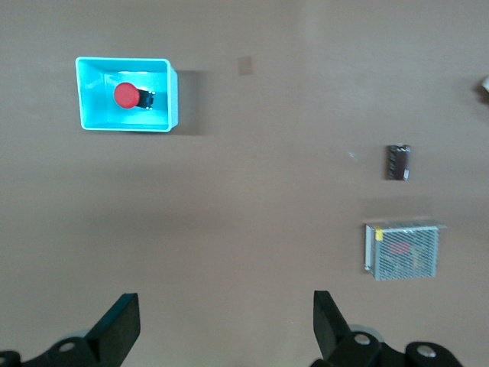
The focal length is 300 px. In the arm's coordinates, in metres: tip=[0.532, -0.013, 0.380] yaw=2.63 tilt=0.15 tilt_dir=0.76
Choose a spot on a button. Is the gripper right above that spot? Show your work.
Button: at (126, 95)
Where the gripper would land: (250, 171)
Offset right in the picture ≈ -0.183 m
Offset up in the picture ≈ 0.134 m
Picture right, in the arm's axes = (cos(yaw), sin(yaw)) = (cos(2.63), sin(2.63)) = (-0.872, 0.490)
Picture up, in the arm's axes = (-sin(yaw), cos(yaw)) = (-0.490, -0.872)
Move = offset right × picture right + offset up × picture up = -0.183 × (-0.872, 0.490) + 0.134 × (-0.490, -0.872) = (0.094, -0.207) m
Goal = tip + move = (0.532, -0.013) + (0.094, -0.207) = (0.626, -0.220) m
Distance to move = √(0.094² + (-0.207)²) = 0.227 m
Lined up (within 0.02 m)? 0.227 ≥ 0.02, so no
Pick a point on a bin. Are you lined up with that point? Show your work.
Bin: at (173, 100)
Where the gripper would land: (250, 171)
Offset right in the picture ≈ -0.122 m
Offset up in the picture ≈ 0.126 m
Picture right, in the arm's axes = (cos(yaw), sin(yaw)) = (cos(2.63), sin(2.63)) = (-0.872, 0.490)
Picture up, in the arm's axes = (-sin(yaw), cos(yaw)) = (-0.490, -0.872)
Move = offset right × picture right + offset up × picture up = -0.122 × (-0.872, 0.490) + 0.126 × (-0.490, -0.872) = (0.045, -0.170) m
Goal = tip + move = (0.532, -0.013) + (0.045, -0.170) = (0.577, -0.183) m
Distance to move = √(0.045² + (-0.170)²) = 0.176 m
Lined up (within 0.02 m)? 0.176 ≥ 0.02, so no
